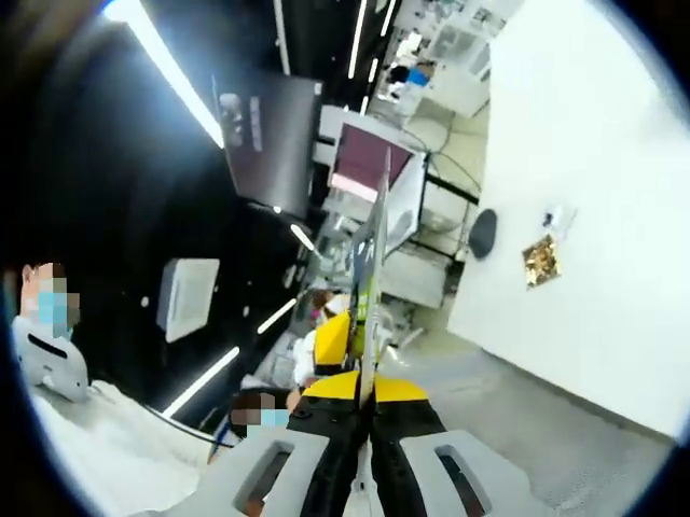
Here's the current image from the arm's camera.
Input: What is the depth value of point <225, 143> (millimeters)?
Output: It's 600 mm away.
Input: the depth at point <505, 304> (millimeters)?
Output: It's about 298 mm away.
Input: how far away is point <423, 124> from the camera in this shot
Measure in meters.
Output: The camera is 2.861 m from point <423, 124>.
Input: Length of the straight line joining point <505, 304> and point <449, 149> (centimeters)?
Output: 328.8 cm
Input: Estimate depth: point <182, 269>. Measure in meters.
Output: Looks like 1.728 m.
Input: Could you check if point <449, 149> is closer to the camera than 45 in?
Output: No.
